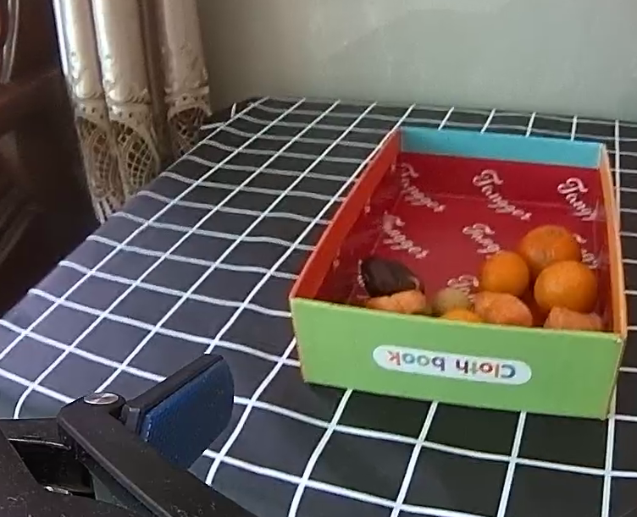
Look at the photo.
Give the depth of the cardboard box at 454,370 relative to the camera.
The cardboard box at 454,370 sits about 297 mm away.
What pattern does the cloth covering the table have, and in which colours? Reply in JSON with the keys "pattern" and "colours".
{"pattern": "grid", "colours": ["black", "white"]}
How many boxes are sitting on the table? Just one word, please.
One
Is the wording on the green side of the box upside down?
Yes, it's upside down.
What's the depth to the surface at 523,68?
It's about 657 mm away.
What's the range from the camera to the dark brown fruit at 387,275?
Depth: 371 mm.
